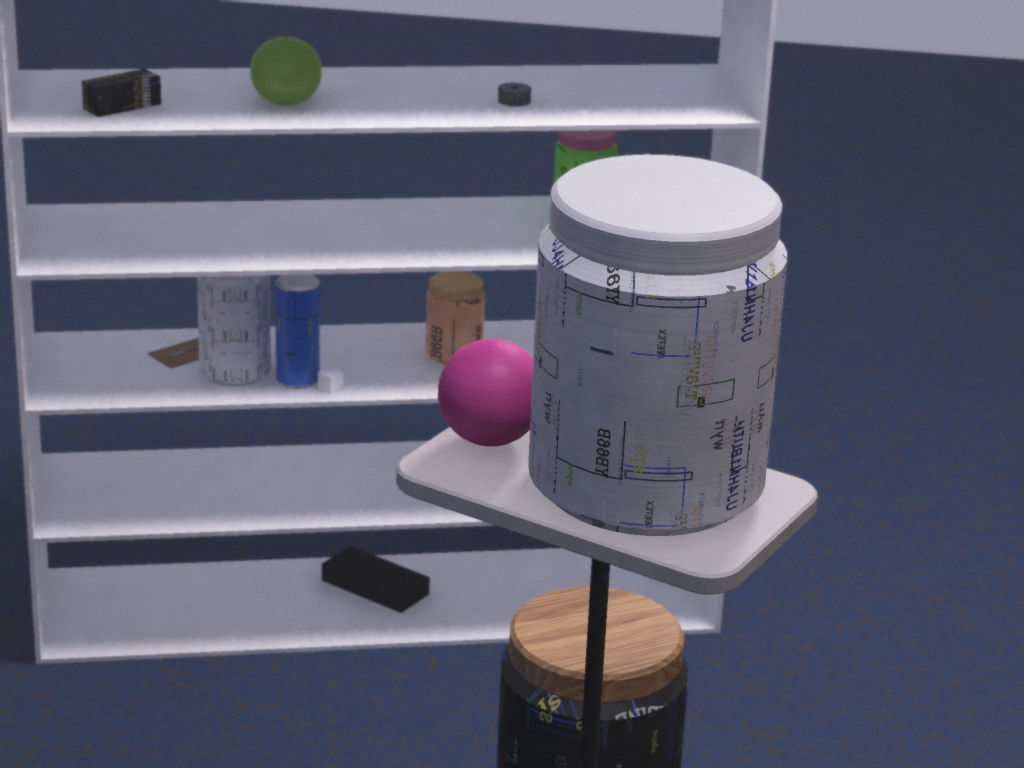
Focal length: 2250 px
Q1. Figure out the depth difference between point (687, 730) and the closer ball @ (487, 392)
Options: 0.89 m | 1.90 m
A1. 1.90 m

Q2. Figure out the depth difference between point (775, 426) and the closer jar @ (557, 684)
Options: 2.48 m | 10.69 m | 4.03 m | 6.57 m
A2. 2.48 m

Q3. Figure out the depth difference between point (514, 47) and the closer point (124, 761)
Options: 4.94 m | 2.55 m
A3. 2.55 m

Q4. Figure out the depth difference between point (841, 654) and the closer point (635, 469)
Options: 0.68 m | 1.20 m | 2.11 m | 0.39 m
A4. 2.11 m

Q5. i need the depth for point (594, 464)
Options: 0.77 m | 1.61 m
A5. 0.77 m

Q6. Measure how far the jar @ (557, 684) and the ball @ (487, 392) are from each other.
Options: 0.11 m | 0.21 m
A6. 0.21 m

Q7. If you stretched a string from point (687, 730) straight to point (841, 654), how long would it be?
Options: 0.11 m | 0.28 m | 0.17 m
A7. 0.28 m

